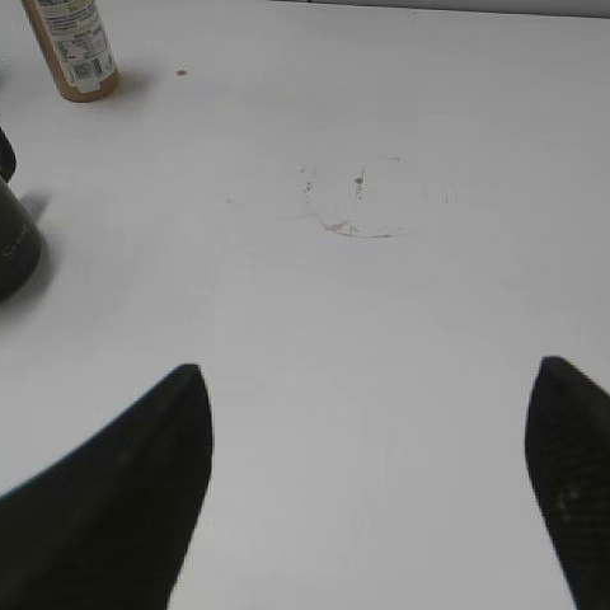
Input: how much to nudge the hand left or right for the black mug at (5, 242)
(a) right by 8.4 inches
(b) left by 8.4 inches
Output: (b)
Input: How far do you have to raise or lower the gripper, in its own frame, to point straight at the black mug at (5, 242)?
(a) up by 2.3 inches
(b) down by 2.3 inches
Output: (b)
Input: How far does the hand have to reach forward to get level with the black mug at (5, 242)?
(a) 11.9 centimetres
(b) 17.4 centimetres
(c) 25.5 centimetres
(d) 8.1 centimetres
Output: (c)
